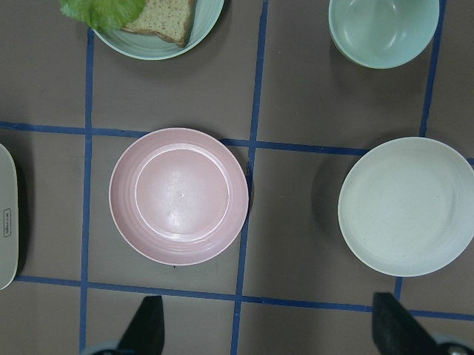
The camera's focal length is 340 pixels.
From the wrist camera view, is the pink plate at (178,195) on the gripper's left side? Yes.
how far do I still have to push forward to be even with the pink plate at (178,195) 0.357 m.
